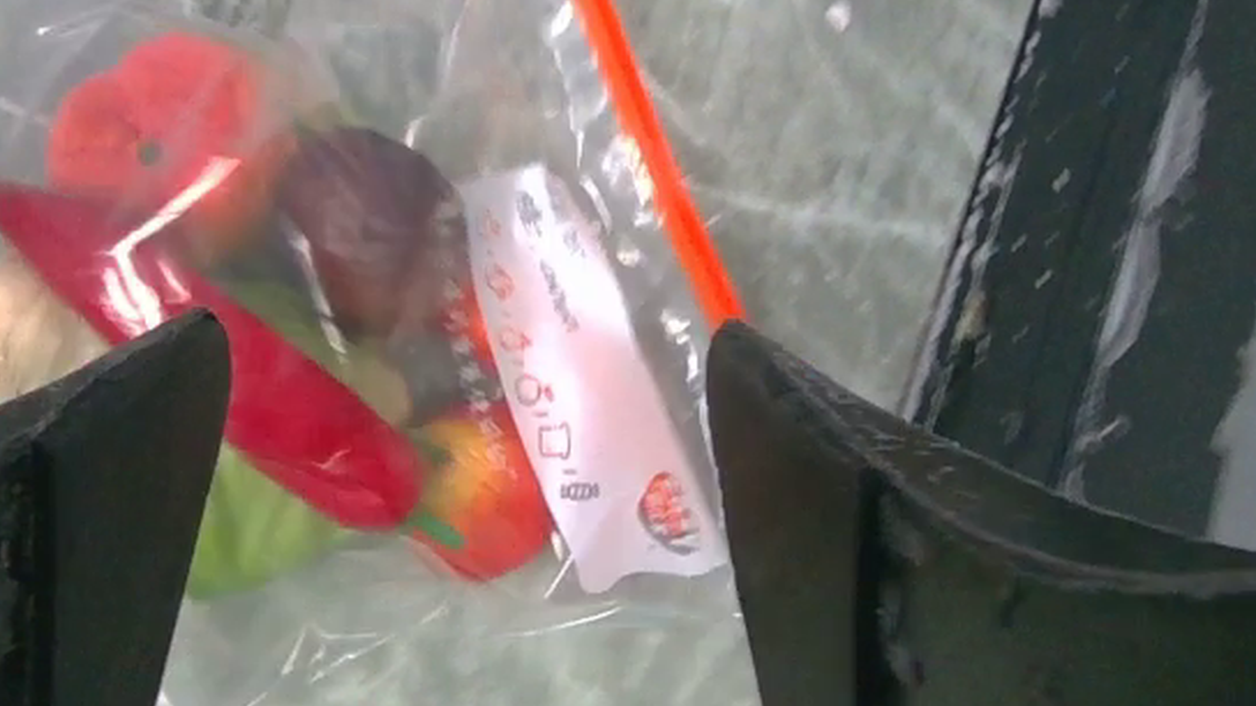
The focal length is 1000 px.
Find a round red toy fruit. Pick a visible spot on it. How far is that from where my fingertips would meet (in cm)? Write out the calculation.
Where the fingertips would meet: pixel (462, 335), depth ~ 14.9 cm
Round red toy fruit: pixel (481, 524), depth ~ 28.7 cm
Forward = object depth - fingertip depth = 28.7 - 14.9 = 13.8 cm
Right of the fingertips ~ 0.0 cm
Down from the fingertips ~ 7.1 cm
Total distance = sqrt(forward**2 + right**2 + down**2) = sqrt(13.8**2 + 0.0**2 + 7.1**2) = 15.5 cm
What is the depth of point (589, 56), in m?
0.36
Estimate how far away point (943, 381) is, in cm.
37.2
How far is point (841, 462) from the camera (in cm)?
9.0
